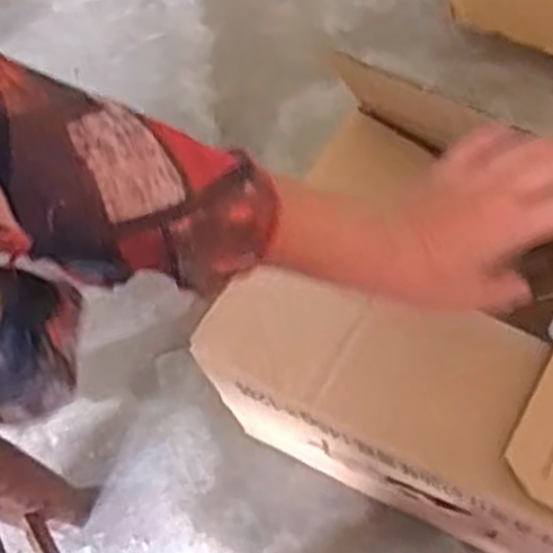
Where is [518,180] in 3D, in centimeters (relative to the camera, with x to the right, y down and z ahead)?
(13.5, -5.4, 47.7)

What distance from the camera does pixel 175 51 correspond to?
0.98 meters

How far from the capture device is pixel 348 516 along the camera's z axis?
0.73m

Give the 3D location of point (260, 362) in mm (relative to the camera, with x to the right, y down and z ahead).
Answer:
(-9, 58, 598)

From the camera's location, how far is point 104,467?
0.79 m

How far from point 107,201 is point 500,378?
0.30 m

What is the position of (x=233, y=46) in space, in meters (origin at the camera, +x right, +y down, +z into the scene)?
(-0.043, -0.247, 0.972)

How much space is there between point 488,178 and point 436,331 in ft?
0.43

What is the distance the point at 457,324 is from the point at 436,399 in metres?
0.05

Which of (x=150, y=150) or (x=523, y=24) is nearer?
(x=150, y=150)

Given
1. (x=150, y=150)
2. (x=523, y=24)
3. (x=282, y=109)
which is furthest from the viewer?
(x=282, y=109)

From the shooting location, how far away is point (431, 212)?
1.528ft

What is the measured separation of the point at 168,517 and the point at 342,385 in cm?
26.2

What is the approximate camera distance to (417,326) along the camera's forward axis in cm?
57.8

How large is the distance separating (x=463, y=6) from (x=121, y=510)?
55.9 cm

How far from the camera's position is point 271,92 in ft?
3.10

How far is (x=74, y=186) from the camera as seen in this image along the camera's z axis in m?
0.35

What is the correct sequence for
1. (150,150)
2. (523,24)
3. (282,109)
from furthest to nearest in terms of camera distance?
(282,109)
(523,24)
(150,150)

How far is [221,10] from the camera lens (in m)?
0.99

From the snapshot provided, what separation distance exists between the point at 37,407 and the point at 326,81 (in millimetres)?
574

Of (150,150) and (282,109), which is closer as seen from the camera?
(150,150)

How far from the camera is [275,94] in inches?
37.11
